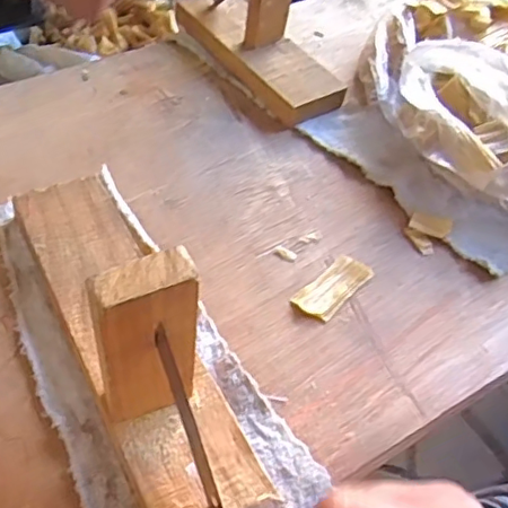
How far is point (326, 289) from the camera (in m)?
0.399
